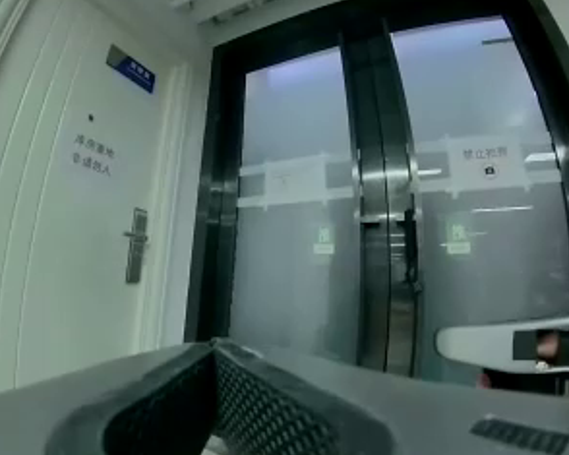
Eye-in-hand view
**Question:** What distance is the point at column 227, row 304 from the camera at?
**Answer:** about 1.49 metres

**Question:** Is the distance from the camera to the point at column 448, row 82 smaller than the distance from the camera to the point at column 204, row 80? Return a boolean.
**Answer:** true

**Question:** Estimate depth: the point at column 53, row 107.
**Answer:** about 0.78 metres

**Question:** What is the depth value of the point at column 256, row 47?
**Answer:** about 1.65 metres

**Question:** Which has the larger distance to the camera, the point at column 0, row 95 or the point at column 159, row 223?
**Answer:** the point at column 159, row 223

